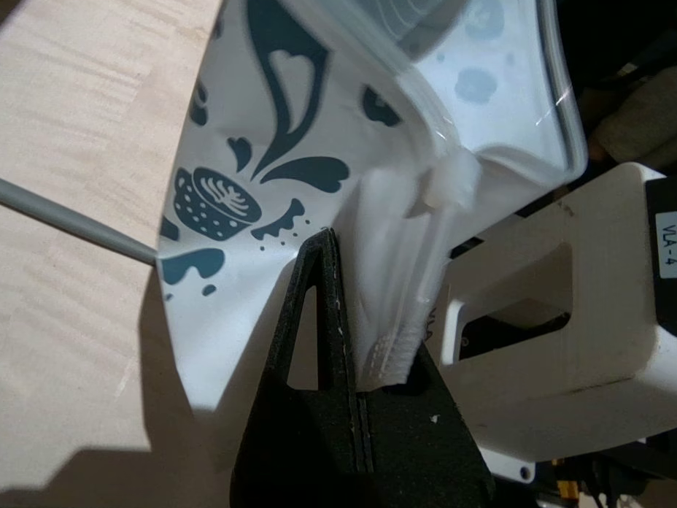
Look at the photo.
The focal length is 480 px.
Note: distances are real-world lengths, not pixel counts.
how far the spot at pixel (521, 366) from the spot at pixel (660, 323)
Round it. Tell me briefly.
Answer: Best guess: 4 inches.
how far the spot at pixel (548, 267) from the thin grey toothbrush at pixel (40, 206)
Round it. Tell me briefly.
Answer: Best guess: 13 inches.
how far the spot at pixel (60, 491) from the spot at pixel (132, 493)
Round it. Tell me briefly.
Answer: Best guess: 1 inch.
